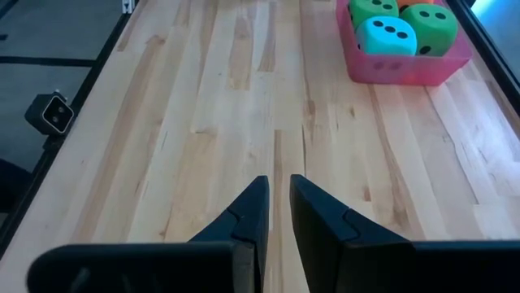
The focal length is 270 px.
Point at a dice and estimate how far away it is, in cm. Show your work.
Pixel: (385, 33)
Edges: (356, 34), (415, 36)
Apparent size = sqrt((415 - 356)**2 + (36 - 34)**2) = 59 px
Physical size ~ 8.9 cm
Distance = focal length * physical size / apparent size = 270 * 8.9 / 59 = 40.7 cm
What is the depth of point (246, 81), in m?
0.470
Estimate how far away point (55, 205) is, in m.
0.343
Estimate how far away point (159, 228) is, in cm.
33.0
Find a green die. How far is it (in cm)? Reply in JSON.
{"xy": [432, 20], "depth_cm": 43.8}
